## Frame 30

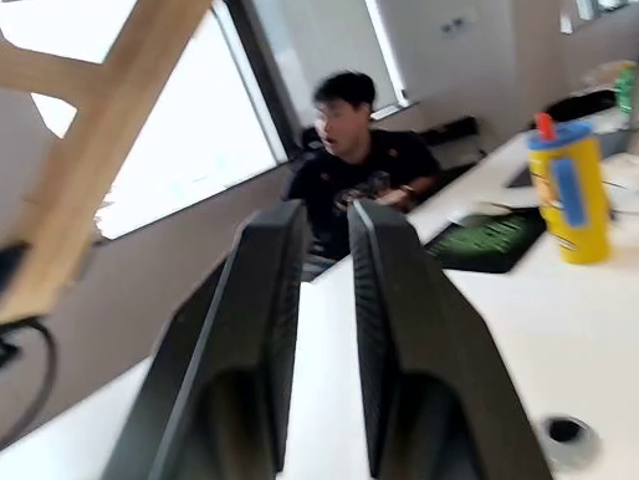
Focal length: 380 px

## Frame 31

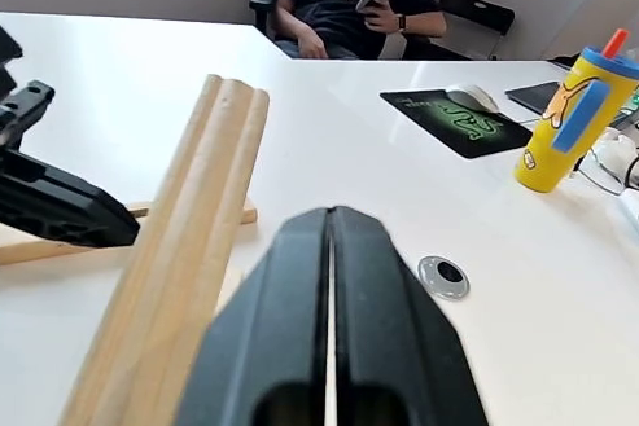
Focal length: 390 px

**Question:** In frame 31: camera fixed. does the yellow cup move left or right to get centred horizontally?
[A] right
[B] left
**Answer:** [B] left

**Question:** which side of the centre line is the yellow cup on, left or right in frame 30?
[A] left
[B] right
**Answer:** [B] right

